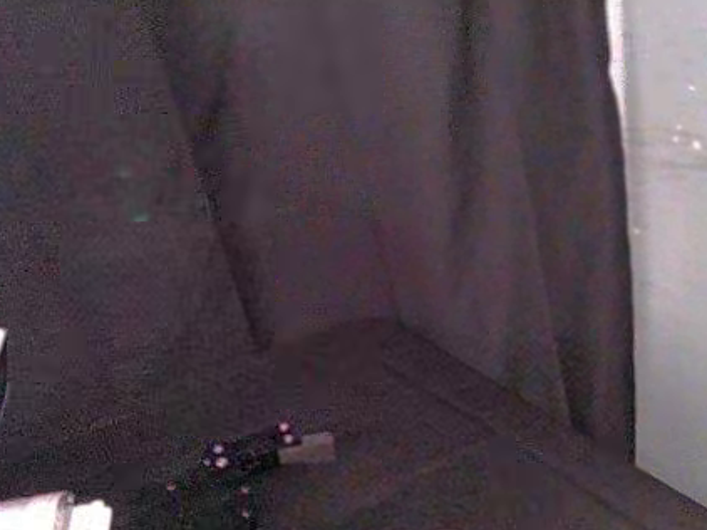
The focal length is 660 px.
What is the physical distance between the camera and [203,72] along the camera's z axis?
72.7cm

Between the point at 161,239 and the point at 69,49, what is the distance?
0.210 meters

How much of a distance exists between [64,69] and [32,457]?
0.410m

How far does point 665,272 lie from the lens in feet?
2.583

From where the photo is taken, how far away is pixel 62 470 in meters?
0.678

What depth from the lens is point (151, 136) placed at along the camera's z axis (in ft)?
2.368

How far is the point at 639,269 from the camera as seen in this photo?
2.703ft

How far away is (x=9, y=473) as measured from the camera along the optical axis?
0.697m

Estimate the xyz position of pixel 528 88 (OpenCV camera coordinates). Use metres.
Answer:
(0.204, -0.205, 0.771)

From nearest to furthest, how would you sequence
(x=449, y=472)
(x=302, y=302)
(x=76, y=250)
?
1. (x=449, y=472)
2. (x=76, y=250)
3. (x=302, y=302)

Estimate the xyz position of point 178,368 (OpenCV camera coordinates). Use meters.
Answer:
(-0.210, 0.125, 0.797)

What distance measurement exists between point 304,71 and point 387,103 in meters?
0.103

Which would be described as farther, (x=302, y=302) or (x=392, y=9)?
(x=302, y=302)

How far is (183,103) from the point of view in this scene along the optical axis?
2.381ft

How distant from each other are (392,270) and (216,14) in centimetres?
36.5

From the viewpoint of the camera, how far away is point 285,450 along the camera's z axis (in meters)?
0.401

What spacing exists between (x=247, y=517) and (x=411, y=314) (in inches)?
21.28

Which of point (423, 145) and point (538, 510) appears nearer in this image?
point (538, 510)

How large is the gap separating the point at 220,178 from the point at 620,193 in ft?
1.541

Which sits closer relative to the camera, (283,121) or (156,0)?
(156,0)

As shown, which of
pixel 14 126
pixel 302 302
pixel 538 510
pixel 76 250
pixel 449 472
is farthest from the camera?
pixel 302 302

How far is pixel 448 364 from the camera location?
0.719m

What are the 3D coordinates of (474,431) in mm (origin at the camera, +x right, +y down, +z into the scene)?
(110, 151, 587)
